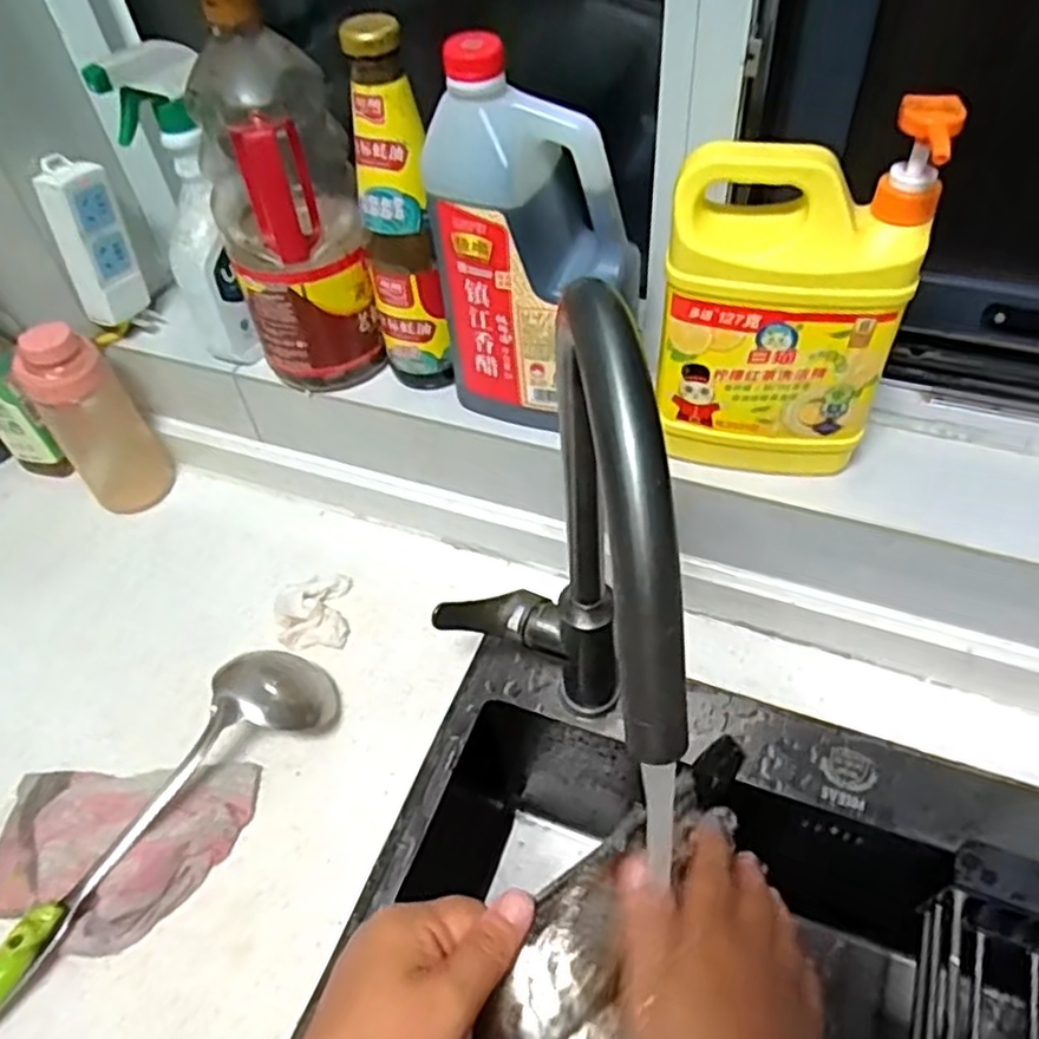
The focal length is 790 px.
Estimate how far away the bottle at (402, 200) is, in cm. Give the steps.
Endpoints: (371, 12), (419, 389)
True size ~ 27.5 cm
Size in pixels = sqrt((419 - 371)**2 + (389 - 12)**2) = 380 px
Distance from the camera = focal length * true size / size in pixels = 790 * 27.5 / 380 = 57.2 cm
